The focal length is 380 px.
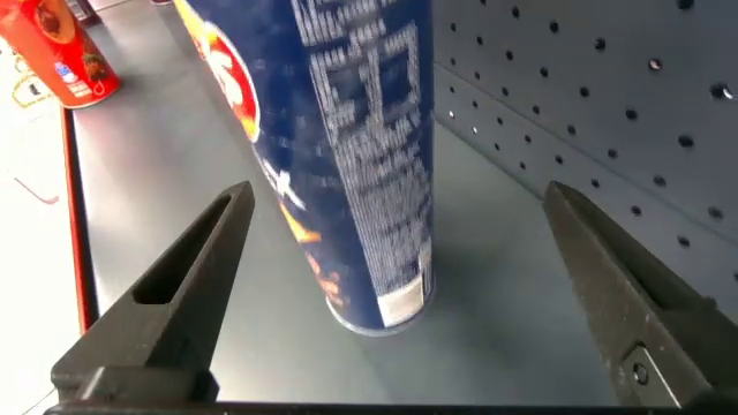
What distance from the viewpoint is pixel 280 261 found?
0.261 metres

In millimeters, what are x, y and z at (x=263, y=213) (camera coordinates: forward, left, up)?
(291, 81, -4)

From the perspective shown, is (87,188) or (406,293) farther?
(87,188)

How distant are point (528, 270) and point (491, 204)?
0.182 ft

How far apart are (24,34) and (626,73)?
1.621ft

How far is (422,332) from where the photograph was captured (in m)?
0.219

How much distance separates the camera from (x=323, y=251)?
15.3 centimetres

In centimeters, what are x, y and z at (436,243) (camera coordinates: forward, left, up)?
(25.6, -4.6, -2.4)

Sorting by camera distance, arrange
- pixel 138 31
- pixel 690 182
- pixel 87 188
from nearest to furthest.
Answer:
pixel 690 182 → pixel 87 188 → pixel 138 31

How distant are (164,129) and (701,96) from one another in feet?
1.348

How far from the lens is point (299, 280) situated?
0.822 ft

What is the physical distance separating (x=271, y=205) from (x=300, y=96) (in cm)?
21.2

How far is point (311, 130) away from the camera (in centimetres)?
10.1

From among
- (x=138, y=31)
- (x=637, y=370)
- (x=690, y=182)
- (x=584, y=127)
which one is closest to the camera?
(x=637, y=370)

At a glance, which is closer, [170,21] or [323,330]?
[323,330]

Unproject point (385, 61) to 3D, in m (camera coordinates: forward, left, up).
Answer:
(0.092, -0.004, 0.036)

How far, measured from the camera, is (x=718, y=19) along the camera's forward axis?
13.4 centimetres

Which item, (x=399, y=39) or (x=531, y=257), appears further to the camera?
(x=531, y=257)

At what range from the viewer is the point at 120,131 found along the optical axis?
0.384m

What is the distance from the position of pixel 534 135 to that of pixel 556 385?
0.144 m

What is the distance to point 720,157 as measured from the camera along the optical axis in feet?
0.509

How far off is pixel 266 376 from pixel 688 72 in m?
0.246

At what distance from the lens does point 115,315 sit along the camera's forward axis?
0.246ft
